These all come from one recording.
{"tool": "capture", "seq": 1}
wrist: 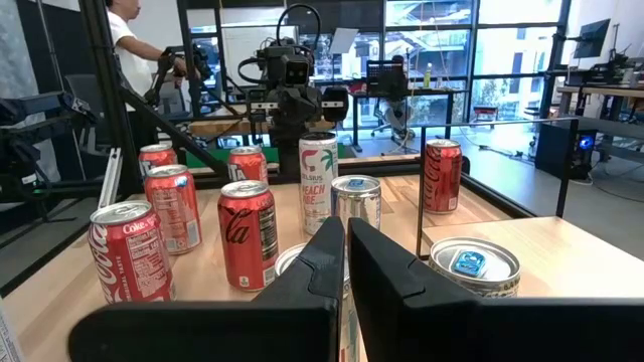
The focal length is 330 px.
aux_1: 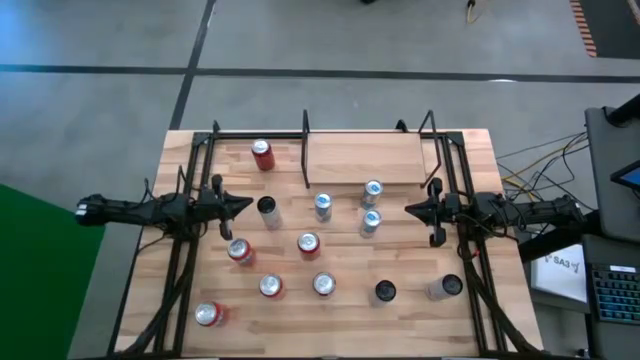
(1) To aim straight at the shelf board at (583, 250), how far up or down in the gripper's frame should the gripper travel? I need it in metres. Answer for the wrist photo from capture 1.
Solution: down by 0.146 metres
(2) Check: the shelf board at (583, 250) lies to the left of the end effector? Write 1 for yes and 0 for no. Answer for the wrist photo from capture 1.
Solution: 0
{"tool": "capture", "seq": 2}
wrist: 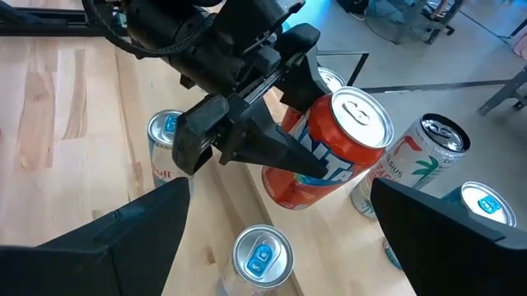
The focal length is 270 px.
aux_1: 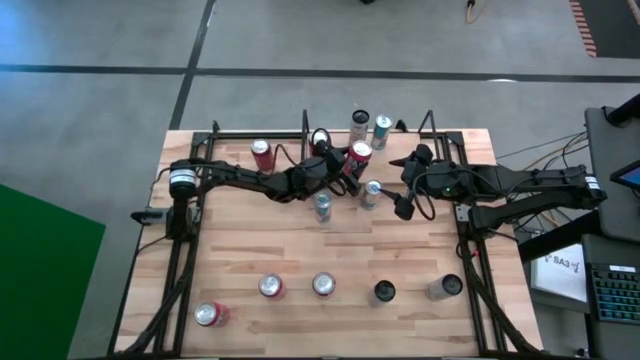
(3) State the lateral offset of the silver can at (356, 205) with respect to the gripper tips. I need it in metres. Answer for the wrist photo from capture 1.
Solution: right by 0.024 metres
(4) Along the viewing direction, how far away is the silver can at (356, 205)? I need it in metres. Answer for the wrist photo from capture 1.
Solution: approximately 0.321 metres
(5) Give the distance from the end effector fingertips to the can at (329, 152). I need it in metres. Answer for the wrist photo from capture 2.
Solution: approximately 0.087 metres
